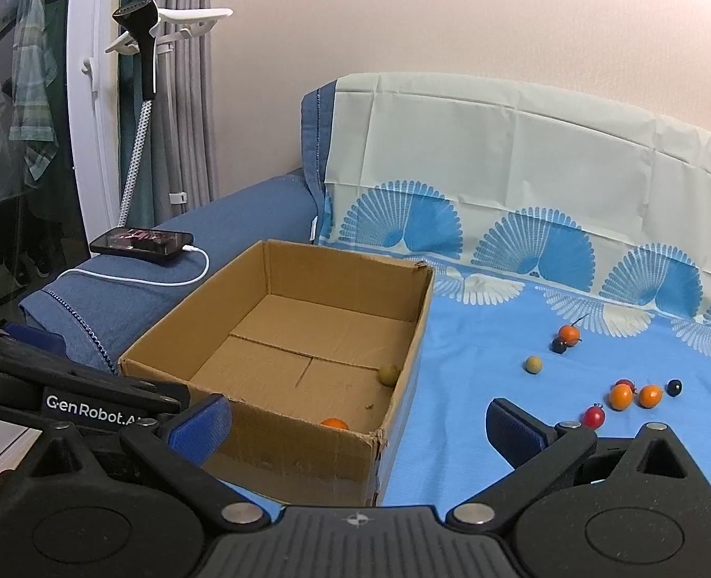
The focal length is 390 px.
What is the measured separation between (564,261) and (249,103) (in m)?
0.972

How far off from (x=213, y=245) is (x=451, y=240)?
48.9 cm

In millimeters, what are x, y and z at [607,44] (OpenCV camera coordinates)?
(595, -593, 660)

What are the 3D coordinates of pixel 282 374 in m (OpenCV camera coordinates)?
(-0.098, 0.113, 0.511)

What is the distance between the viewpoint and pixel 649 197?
654 millimetres

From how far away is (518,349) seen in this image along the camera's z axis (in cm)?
60.5

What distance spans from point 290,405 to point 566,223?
0.651m

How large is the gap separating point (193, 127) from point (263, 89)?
24.0cm

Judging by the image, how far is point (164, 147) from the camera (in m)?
0.897

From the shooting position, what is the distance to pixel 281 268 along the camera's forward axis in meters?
0.650

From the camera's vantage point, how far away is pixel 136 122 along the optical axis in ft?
2.810

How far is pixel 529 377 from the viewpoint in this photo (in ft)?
1.793

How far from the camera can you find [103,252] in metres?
0.493

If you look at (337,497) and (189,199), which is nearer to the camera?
(337,497)

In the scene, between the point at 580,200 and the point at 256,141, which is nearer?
the point at 580,200

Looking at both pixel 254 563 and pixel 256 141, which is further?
pixel 256 141

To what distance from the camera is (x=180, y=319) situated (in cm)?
45.1

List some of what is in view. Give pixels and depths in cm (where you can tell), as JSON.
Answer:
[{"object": "open cardboard box", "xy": [279, 444], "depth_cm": 32.4}, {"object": "phone", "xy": [142, 241], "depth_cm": 51.2}, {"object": "orange fruit", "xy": [334, 424]}, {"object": "garment steamer", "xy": [142, 23], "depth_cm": 64.2}, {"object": "yellow-green fruit", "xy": [388, 373]}]
